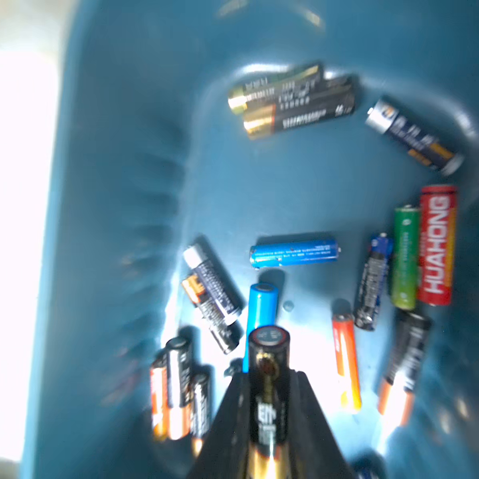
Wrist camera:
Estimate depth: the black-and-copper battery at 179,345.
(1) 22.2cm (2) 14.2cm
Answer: 2
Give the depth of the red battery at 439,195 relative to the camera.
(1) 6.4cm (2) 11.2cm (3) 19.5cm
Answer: 2
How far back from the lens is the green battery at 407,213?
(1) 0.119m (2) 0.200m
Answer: 1
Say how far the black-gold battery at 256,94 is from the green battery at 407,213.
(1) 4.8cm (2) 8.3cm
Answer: 2
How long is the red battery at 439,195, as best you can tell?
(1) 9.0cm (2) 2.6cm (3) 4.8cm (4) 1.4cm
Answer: 3
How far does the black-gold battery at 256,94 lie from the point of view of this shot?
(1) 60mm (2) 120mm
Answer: 2
